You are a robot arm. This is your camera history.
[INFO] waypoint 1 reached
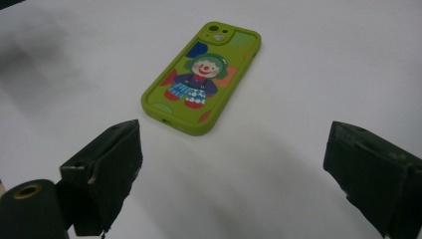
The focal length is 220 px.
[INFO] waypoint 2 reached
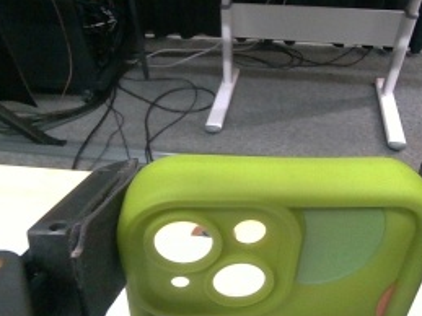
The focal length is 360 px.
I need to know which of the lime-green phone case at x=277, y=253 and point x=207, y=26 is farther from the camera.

Point x=207, y=26 lies farther out.

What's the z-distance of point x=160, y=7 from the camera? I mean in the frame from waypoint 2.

206.1 cm, roughly.

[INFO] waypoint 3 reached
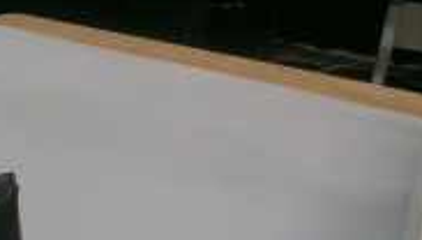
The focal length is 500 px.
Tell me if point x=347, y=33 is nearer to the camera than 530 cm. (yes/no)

Yes.

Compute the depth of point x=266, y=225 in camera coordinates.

It's about 29.1 cm away.

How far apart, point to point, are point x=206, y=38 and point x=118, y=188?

It's about 150.6 cm.

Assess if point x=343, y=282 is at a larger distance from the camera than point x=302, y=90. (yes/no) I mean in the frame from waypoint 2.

No.

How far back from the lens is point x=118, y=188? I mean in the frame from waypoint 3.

Depth: 31.8 cm.

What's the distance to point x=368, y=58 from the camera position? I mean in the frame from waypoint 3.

The depth is 222.8 cm.

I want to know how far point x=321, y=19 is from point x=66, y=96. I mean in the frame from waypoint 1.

About 32.5 cm apart.

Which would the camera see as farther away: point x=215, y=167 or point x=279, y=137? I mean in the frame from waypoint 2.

Point x=279, y=137, it's more distant.

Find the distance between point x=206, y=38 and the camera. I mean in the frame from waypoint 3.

Somewhere near 178.7 cm.

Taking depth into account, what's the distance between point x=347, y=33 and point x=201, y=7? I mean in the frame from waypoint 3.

roughly 83.3 cm

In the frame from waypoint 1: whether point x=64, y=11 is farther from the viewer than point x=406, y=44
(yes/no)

Yes.

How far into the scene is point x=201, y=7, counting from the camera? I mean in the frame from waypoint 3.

I'd say 168.0 cm.

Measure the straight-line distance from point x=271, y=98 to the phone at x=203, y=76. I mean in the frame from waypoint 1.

It comes to 7.1 cm.

